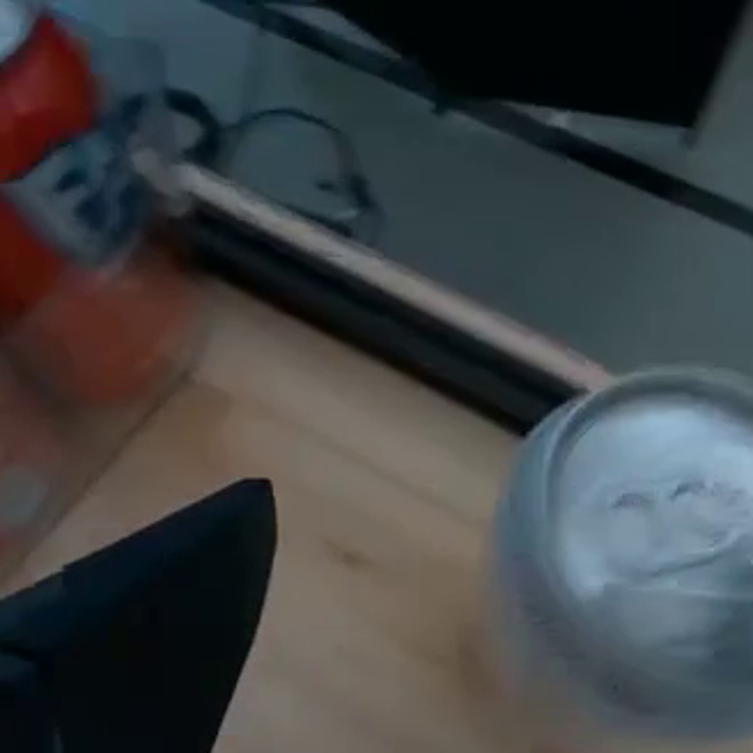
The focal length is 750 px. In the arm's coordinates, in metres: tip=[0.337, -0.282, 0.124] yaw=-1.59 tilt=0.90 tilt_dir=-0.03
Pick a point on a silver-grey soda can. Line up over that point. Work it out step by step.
Silver-grey soda can: pixel (669, 630)
Going straight down, the gripper lands at: (527, 529)
Offset right in the picture ≈ 0.020 m
Offset up in the picture ≈ -0.016 m
Picture right, in the arm's axes = (cos(yaw), sin(yaw)) = (cos(-1.59), sin(-1.59)) = (-0.019, -1.000)
Picture up, in the arm's axes = (-sin(yaw), cos(yaw)) = (1.000, -0.019)
Move = offset right · picture right + offset up · picture up = 0.020 · (-0.019, -1.000) + (-0.016) · (1.000, -0.019) = (-0.016, -0.020) m
Target = tip + move = (0.337, -0.282) + (-0.016, -0.020) = (0.321, -0.302) m
Distance to move = √((-0.016)² + (-0.020)²) = 0.026 m
Lined up before moving (within 0.02 m)? 0.026 ≥ 0.02, so no
